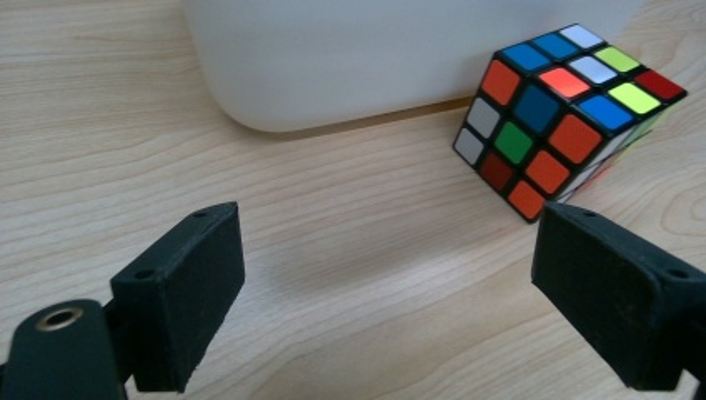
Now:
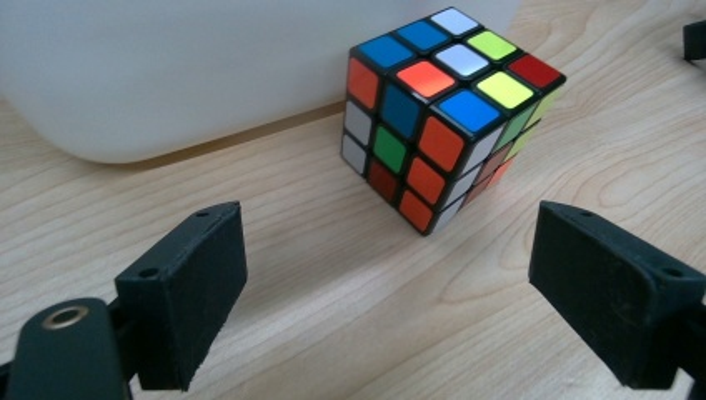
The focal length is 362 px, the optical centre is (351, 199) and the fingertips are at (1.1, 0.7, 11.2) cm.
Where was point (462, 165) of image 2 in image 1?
[592, 159]
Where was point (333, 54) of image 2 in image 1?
[468, 56]
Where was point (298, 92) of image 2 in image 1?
[428, 86]
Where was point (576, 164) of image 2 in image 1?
[669, 178]
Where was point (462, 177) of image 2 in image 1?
[585, 170]
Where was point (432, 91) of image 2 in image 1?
[572, 92]
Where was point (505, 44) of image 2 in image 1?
[629, 60]
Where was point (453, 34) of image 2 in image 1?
[582, 47]
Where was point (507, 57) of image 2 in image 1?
[632, 71]
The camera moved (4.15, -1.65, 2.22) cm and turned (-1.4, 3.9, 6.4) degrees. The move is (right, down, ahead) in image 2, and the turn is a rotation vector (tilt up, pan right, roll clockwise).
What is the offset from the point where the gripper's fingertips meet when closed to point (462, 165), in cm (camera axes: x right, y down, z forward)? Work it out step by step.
Match in image 1: (592, 159)
Lens distortion: small
With the camera's turn undone = (592, 159) rotated by (1.4, -3.9, -6.4) degrees = (553, 128)
Disparity in x = 553 - 462 = 91 px
Pixels from centre = 553 - 351 = 202 px
Depth = (focal length · move right - pixels from centre · move ahead) / disparity = (362 · 4.15 - 202 · 2.22) / 91 = (1502.3 - 448.44) / 91 = 1053.86 / 91 = 11.6 cm
Right of the camera = (x - centre x) · depth / focal length = (462 - 351) · 11.6 / 362 = 3.6 cm
Down from the camera = (y - centre y) · depth / focal length = (165 - 199) · 11.6 / 362 = -1.1 cm
Offset = (right, down, depth) - fingertips = (3.6, -1.1, 11.6) - (1.1, 0.7, 11.2) = (2.5, -1.8, 0.4) cm
Is that point where the fingertips would close? maybe
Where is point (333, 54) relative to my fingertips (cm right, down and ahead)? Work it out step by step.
Match in image 1: (468, 56)
Lens distortion: small
With the camera's turn undone = (468, 56) rotated by (1.4, -3.9, -6.4) degrees = (426, 38)
Disparity in x = 426 - 333 = 93 px
Pixels from centre = 426 - 351 = 75 px
Depth = (focal length · move right - pixels from centre · move ahead) / disparity = (362 · 4.15 - 75 · 2.22) / 93 = (1502.3 - 166.5) / 93 = 1335.8 / 93 = 14.4 cm
Right of the camera = (x - centre x) · depth / focal length = (333 - 351) · 14.4 / 362 = -0.7 cm
Down from the camera = (y - centre y) · depth / focal length = (54 - 199) · 14.4 / 362 = -5.8 cm
Offset = (right, down, depth) - fingertips = (-0.7, -5.8, 14.4) - (1.1, 0.7, 11.2) = (-1.8, -6.5, 3.2) cm
Is that point where the fingertips would close? no
